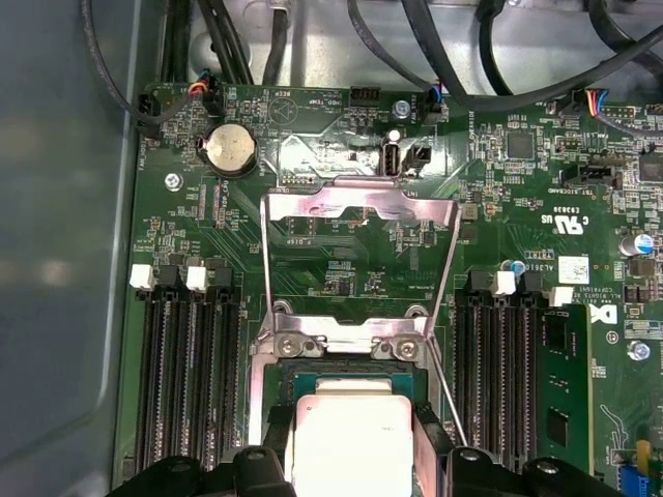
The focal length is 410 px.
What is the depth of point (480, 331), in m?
0.17
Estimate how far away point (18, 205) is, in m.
0.11
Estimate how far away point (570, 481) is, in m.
0.09
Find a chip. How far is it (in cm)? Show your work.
Location: (519, 142)
Opposite edges: (507, 145), (532, 145)
Span in the image = 532 - 507 = 25 px
Real span ≈ 1.1 cm
Distance = focal length × real span / span in the image = 410 × 1.1 / 25 = 18.0 cm
